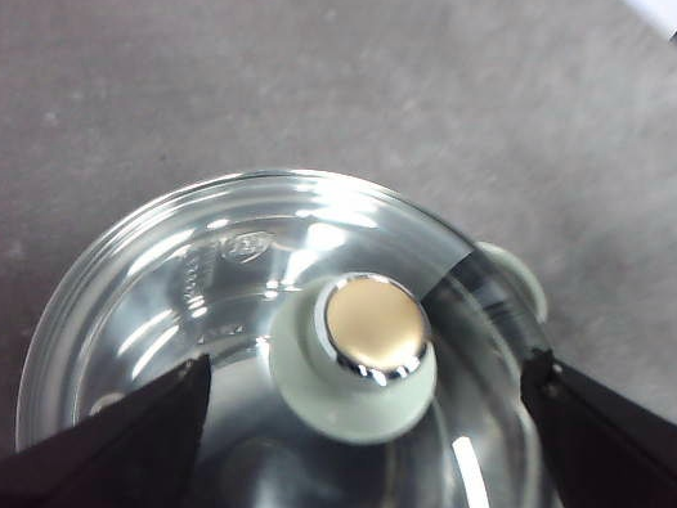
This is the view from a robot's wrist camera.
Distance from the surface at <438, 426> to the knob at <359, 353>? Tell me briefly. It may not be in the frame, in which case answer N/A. Close to 14.3 centimeters.
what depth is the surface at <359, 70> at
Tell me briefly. Roughly 62.3 centimeters.
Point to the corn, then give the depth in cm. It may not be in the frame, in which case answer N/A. N/A
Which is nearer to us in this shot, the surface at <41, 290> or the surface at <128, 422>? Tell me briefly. The surface at <128, 422>, I think.
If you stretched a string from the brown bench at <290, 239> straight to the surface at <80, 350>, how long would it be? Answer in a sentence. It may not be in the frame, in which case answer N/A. N/A
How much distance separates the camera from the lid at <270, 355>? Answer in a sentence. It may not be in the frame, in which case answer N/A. It's roughly 23.4 centimeters from the lens.
